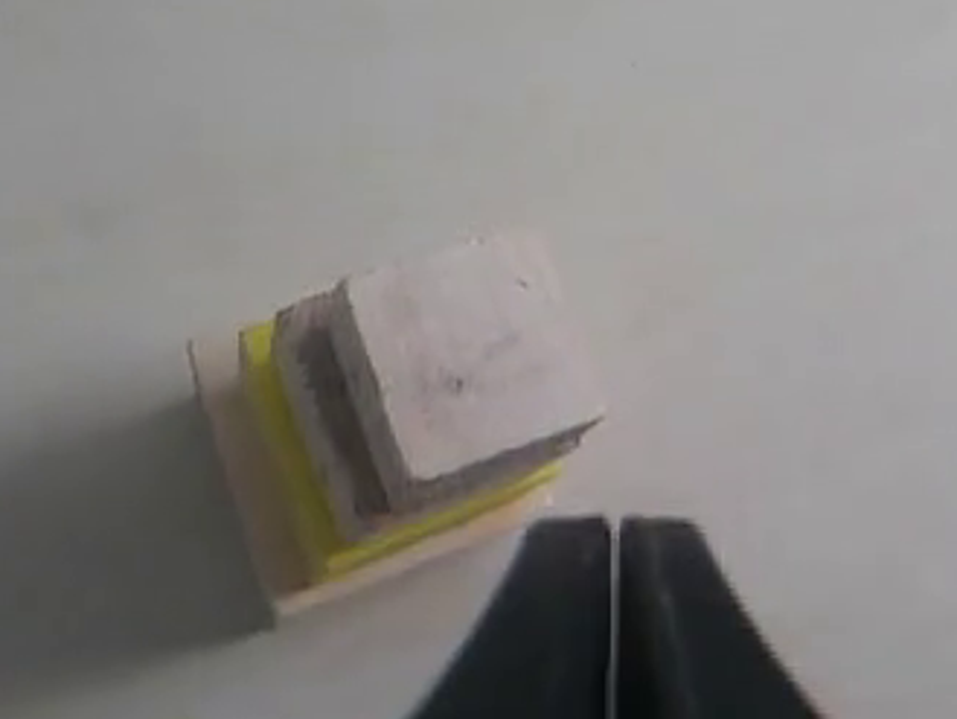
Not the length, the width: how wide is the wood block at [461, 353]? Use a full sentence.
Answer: The real-world width of the wood block at [461, 353] is close to 0.043 metres.
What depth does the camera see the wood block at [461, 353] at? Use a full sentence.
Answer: The wood block at [461, 353] has a depth from the camera of 0.261 metres.
